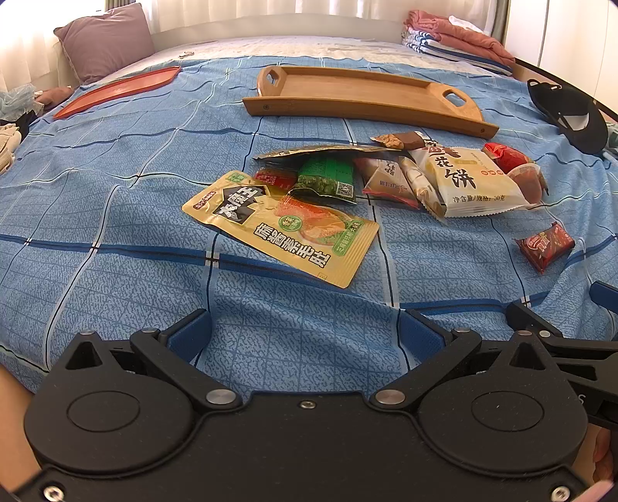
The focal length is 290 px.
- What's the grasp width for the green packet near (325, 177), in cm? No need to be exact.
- Around 4 centimeters, I'd say.
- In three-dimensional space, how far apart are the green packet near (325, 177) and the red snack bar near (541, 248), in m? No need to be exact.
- About 0.19 meters apart.
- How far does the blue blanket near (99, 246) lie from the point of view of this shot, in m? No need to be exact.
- It's 0.17 meters away.
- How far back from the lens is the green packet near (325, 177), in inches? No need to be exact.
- Around 9 inches.
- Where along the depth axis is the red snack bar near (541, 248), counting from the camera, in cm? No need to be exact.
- Close to 17 centimeters.
